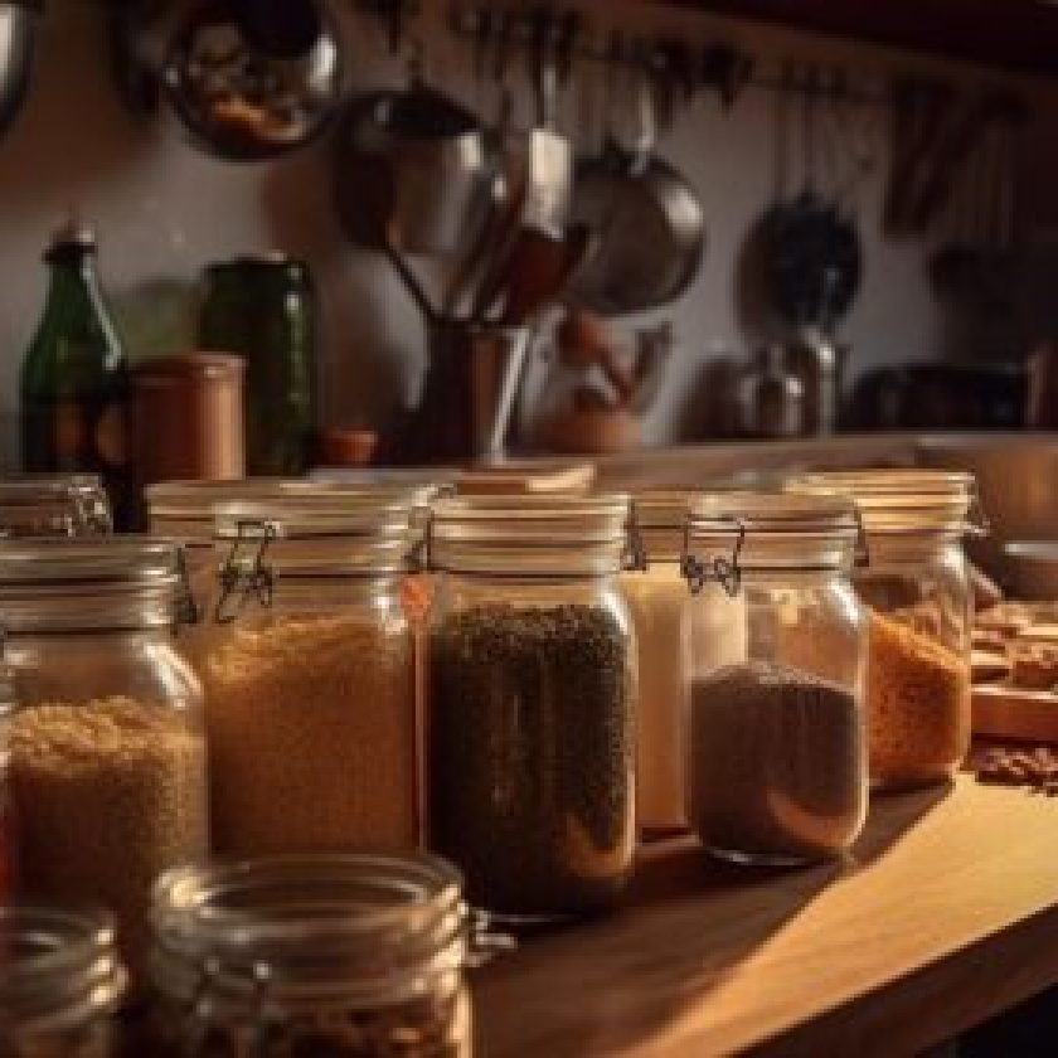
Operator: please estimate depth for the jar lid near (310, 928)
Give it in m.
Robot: About 1.139m
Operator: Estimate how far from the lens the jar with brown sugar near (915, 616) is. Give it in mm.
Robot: About 1691mm
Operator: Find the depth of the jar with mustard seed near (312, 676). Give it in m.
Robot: About 1.349m
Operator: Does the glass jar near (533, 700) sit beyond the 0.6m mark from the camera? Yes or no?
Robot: Yes
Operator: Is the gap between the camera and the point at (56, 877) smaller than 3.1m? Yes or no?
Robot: Yes
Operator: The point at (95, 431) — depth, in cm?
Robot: About 216.9cm
